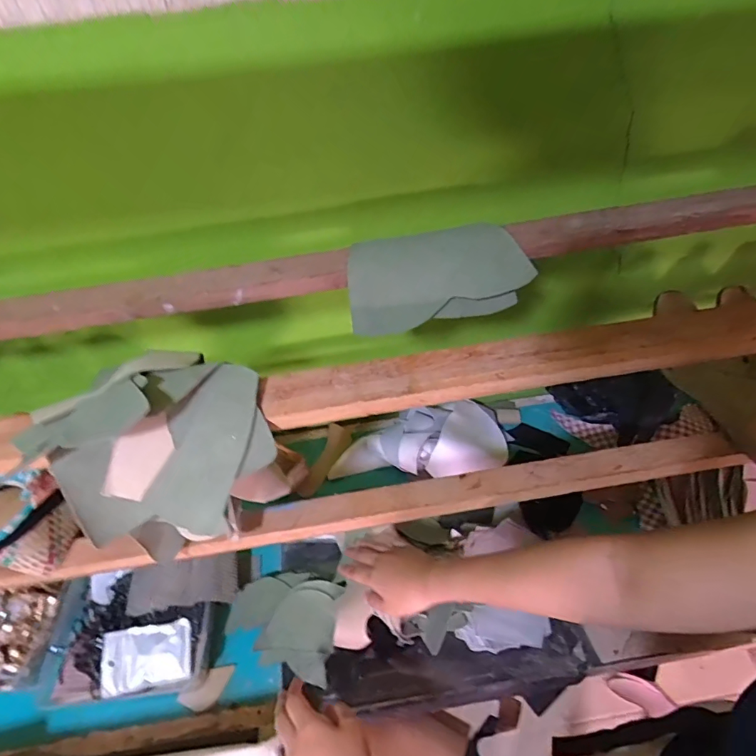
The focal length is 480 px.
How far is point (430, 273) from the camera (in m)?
0.447
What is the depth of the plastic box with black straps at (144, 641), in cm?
62.6
